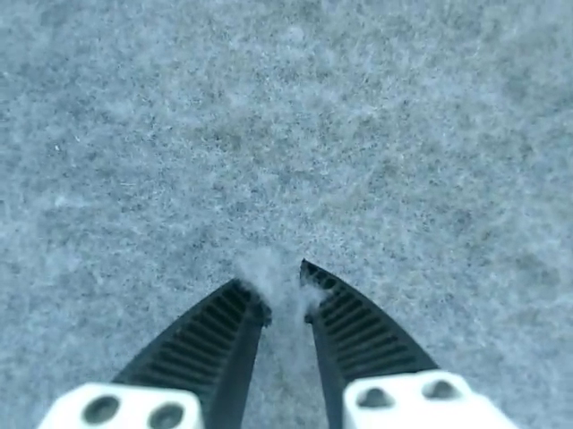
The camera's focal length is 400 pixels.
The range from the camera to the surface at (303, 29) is 0.14 meters.
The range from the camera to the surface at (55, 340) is 0.14 meters.
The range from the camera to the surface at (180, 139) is 0.14 meters.
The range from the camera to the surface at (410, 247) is 0.13 meters.
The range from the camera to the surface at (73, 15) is 0.15 meters.
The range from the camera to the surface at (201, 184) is 0.14 meters.
